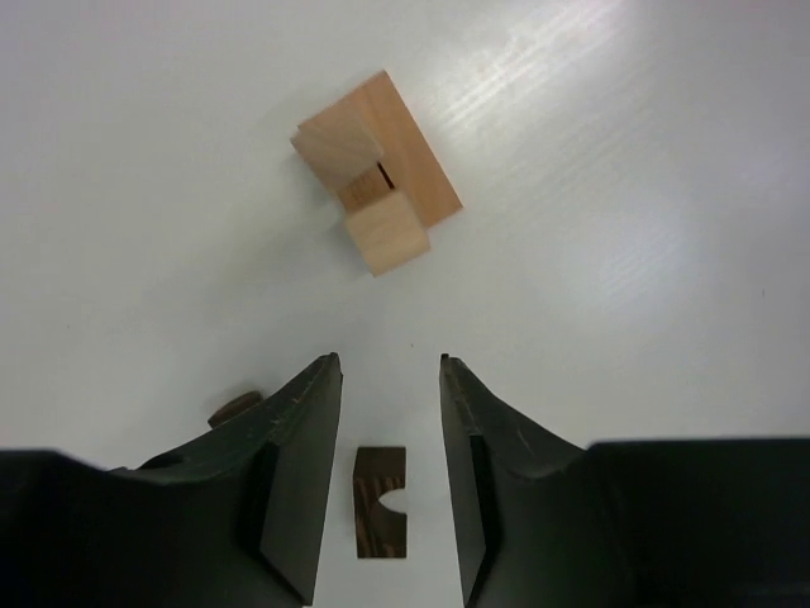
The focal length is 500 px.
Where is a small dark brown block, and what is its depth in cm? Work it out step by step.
Pixel: (381, 528)
Endpoints: (379, 447), (379, 557)
Apparent span = 557 - 447 = 110 px
True span ~ 6.4 cm
Distance from the camera = focal length * true span / apparent span = 500 * 6.4 / 110 = 29.1 cm
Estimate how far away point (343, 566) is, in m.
0.330
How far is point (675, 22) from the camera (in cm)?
23.2
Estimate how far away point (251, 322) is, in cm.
27.9
